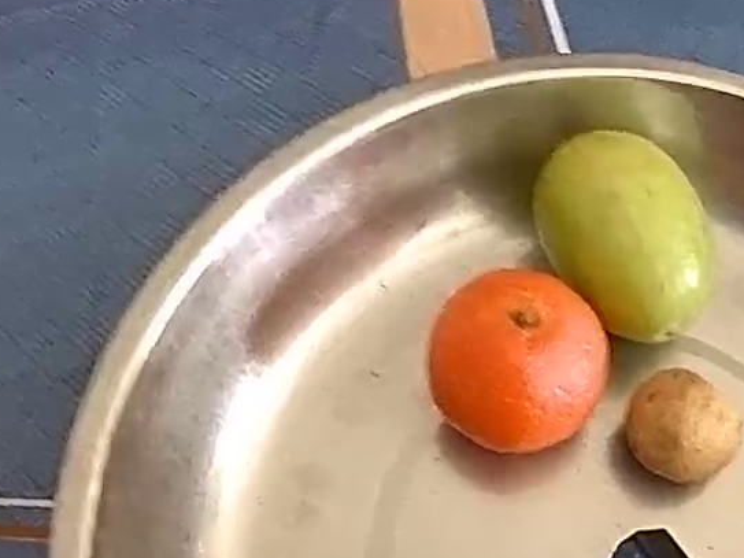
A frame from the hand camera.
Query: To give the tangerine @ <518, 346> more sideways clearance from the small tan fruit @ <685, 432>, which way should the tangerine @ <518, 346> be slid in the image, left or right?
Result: left
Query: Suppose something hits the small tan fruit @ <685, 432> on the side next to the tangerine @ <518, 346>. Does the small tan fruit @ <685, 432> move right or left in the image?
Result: right
